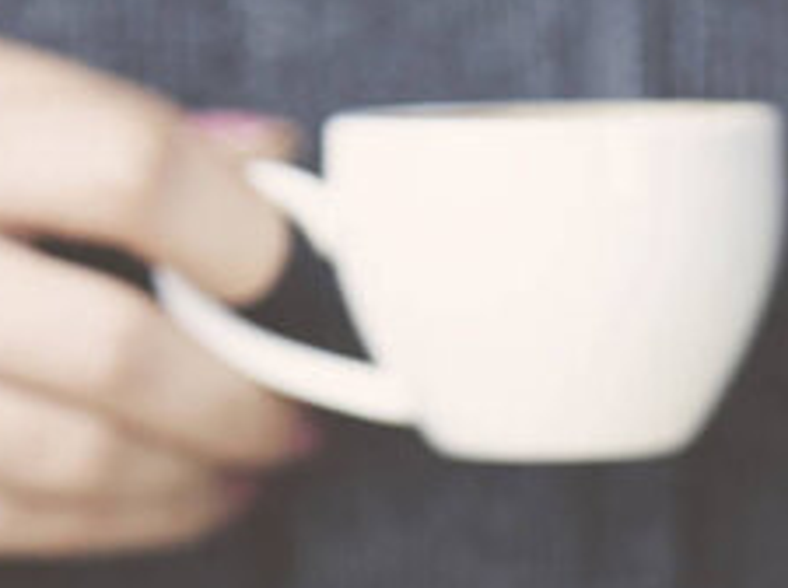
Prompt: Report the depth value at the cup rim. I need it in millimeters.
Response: 377mm

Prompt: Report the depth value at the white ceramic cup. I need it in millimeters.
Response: 327mm

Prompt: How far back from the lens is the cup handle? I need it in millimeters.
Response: 350mm

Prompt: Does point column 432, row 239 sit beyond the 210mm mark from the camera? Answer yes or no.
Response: Yes

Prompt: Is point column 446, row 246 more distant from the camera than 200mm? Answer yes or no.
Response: Yes

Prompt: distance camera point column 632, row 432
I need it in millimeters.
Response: 352mm

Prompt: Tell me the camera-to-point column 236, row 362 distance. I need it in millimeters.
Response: 352mm

